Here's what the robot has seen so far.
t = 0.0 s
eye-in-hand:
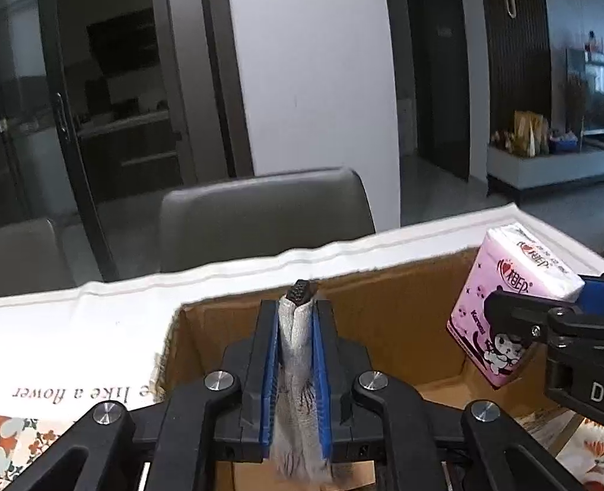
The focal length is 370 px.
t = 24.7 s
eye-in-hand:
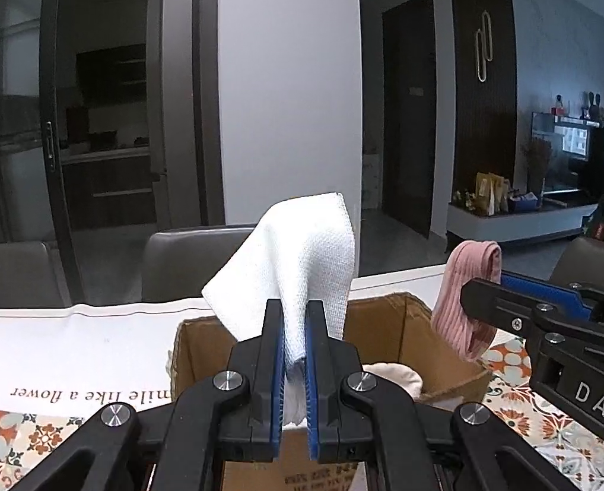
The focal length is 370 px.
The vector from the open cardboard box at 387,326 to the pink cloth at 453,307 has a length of 0.7 ft.
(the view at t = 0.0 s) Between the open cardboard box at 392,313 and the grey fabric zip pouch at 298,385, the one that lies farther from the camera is the open cardboard box.
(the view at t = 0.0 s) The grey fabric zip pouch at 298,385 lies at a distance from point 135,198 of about 11.1 ft.
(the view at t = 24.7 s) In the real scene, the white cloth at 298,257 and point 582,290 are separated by 0.4 ft, point to point.
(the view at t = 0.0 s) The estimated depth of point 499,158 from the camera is 7.1 ft.
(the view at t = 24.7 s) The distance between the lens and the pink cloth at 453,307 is 0.6 ft.
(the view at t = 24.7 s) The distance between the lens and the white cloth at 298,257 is 0.5 ft.
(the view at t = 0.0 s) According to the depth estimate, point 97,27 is 8.4 ft from the camera.
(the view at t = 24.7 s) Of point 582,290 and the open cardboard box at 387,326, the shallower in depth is point 582,290.
